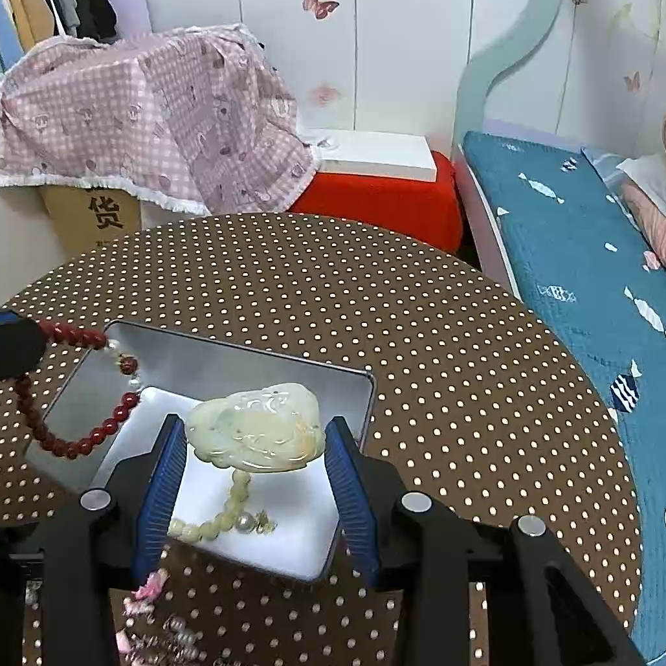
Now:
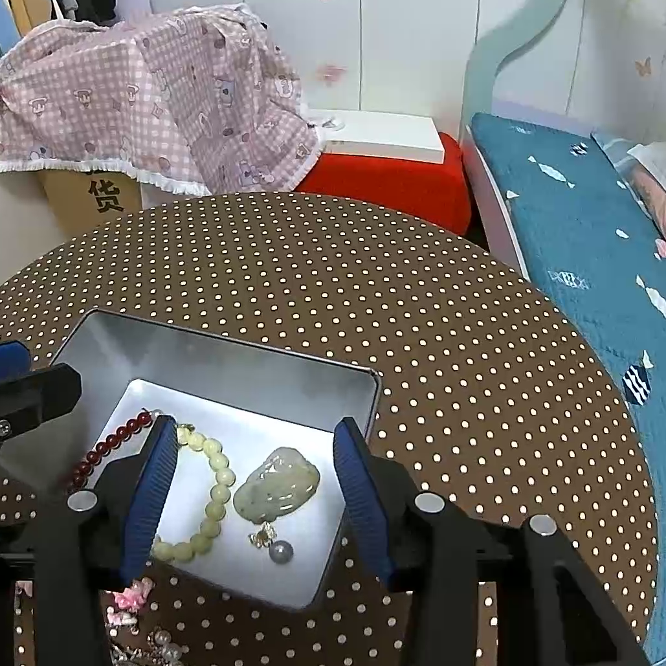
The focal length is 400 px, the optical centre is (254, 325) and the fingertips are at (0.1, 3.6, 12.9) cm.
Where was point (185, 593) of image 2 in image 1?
[199, 582]
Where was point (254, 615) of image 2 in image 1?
[263, 600]
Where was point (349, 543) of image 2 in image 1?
[344, 536]
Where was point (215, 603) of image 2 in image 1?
[226, 591]
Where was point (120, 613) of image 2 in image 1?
[137, 603]
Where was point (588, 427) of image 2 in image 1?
[569, 428]
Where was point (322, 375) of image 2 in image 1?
[326, 380]
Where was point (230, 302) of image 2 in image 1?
[236, 316]
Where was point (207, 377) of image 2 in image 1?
[214, 382]
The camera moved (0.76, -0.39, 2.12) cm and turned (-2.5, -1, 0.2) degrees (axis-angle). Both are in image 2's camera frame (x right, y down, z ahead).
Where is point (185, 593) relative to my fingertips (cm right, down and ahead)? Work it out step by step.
Match in image 1: (199, 582)
Lens distortion: too large to triangulate
Depth by eye ~ 15.8 cm
Right of the camera ~ -3.3 cm
Down from the camera ~ 12.9 cm
From the fingertips = (right, down, depth) - fingertips = (-3.3, 12.9, 15.8) - (0.1, 3.6, 12.9) = (-3.4, 9.3, 2.9) cm
Would closing now pinch that exact spot? no
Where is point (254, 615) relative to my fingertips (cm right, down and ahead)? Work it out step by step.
Match in image 1: (263, 600)
Lens distortion: too large to triangulate
Depth by eye ~ 14.8 cm
Right of the camera ~ 0.0 cm
Down from the camera ~ 13.3 cm
From the fingertips = (right, down, depth) - fingertips = (0.0, 13.3, 14.8) - (0.1, 3.6, 12.9) = (-0.1, 9.7, 1.9) cm
Would closing now pinch that exact spot? no
